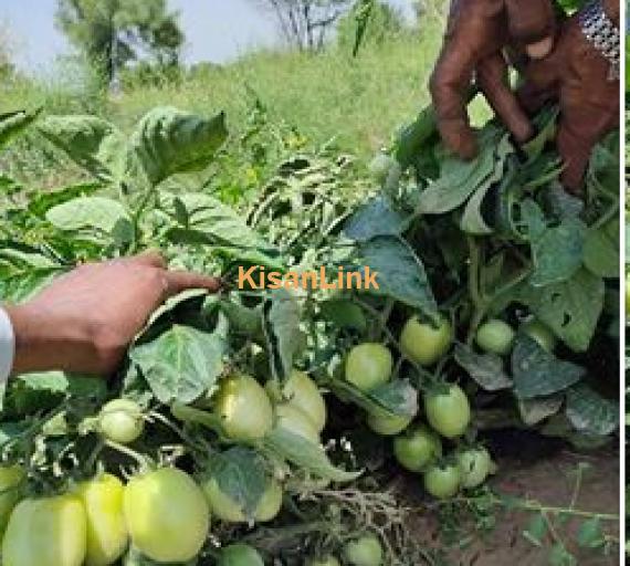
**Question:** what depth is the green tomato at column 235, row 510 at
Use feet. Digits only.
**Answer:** 5.0

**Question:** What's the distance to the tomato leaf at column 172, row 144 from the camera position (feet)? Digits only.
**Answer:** 5.2

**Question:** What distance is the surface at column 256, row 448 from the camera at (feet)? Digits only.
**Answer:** 5.1

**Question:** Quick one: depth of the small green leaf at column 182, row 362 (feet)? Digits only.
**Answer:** 4.9

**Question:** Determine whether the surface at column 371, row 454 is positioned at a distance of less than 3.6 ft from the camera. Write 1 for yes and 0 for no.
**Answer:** 0

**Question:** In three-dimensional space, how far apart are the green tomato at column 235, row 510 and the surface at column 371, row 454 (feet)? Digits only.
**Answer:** 1.1

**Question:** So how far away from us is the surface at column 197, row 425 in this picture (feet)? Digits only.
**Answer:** 5.2

